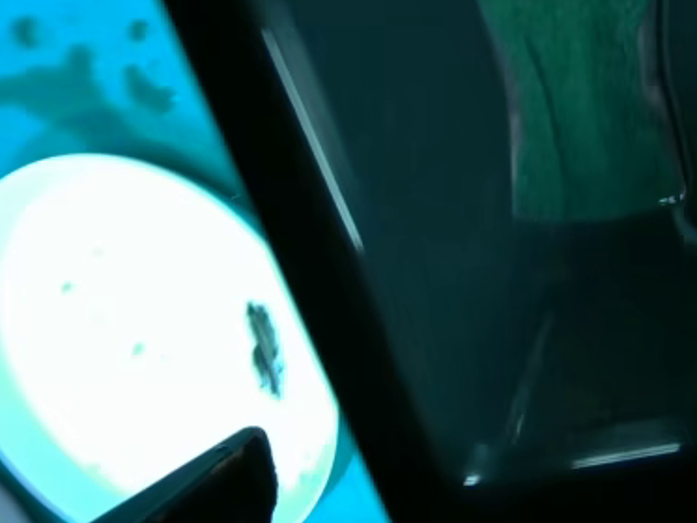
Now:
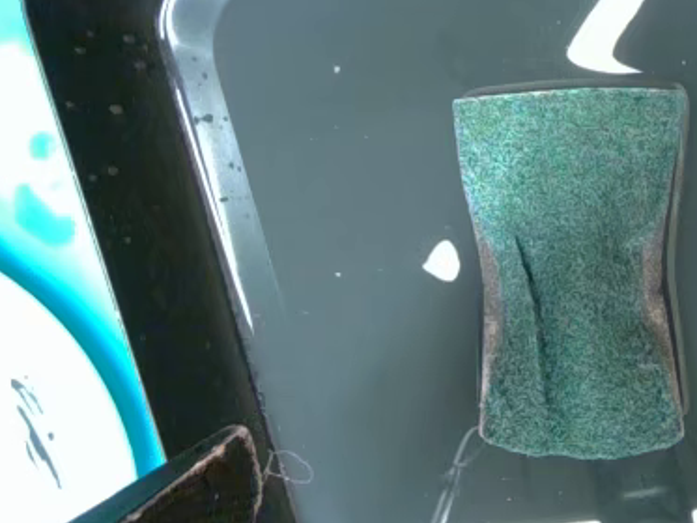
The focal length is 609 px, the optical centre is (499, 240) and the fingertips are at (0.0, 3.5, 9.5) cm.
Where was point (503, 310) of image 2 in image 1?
[521, 104]
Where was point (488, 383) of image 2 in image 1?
[516, 170]
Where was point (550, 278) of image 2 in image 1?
[556, 68]
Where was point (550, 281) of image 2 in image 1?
[556, 70]
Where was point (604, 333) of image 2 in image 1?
[606, 108]
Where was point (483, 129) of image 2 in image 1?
out of view
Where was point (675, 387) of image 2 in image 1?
[674, 148]
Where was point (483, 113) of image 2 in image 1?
out of view
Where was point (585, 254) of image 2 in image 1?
[583, 42]
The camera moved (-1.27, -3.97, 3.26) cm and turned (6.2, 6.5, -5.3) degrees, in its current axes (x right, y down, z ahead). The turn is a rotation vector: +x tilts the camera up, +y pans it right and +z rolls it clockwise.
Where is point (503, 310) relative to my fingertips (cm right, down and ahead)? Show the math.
In image 1: (521, 104)
Lens distortion: small
Without the rotation = (521, 104) rotated by (-6.2, -6.5, 5.3) degrees = (461, 171)
Shift in y = 171 − 310 = -139 px
Pixels from centre = 171 − 240 = -69 px
Depth = (focal length × move down − pixels from centre × move ahead) ÷ shift = (609 × (-3.97) − (-69) × 3.26) ÷ (-139) = (-2417.73 − (-224.94)) ÷ (-139) = -2192.79 ÷ (-139) = 15.8 cm
Right of the camera = (x − centre x) × depth ÷ focal length = (503 − 499) × 15.8 ÷ 609 = 0.1 cm
Down from the camera = (y − centre y) × depth ÷ focal length = (310 − 240) × 15.8 ÷ 609 = 1.8 cm
Offset = (right, down, depth) − fingertips = (0.1, 1.8, 15.8) − (0.0, 3.5, 9.5) = (0.1, -1.7, 6.3) cm
Would closing now pinch that exact spot? no
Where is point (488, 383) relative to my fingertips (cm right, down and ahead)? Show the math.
In image 1: (516, 170)
Lens distortion: small
Without the rotation = (516, 170) rotated by (-6.2, -6.5, 5.3) degrees = (450, 235)
Shift in y = 235 − 383 = -148 px
Pixels from centre = 235 − 240 = -5 px
Depth = (focal length × move down − pixels from centre × move ahead) ÷ shift = (609 × (-3.97) − (-5) × 3.26) ÷ (-148) = (-2417.73 − (-16.3)) ÷ (-148) = -2401.43 ÷ (-148) = 16.2 cm
Right of the camera = (x − centre x) × depth ÷ focal length = (488 − 499) × 16.2 ÷ 609 = -0.3 cm
Down from the camera = (y − centre y) × depth ÷ focal length = (383 − 240) × 16.2 ÷ 609 = 3.8 cm
Offset = (right, down, depth) − fingertips = (-0.3, 3.8, 16.2) − (0.0, 3.5, 9.5) = (-0.3, 0.3, 6.7) cm
Would closing now pinch that exact spot? no
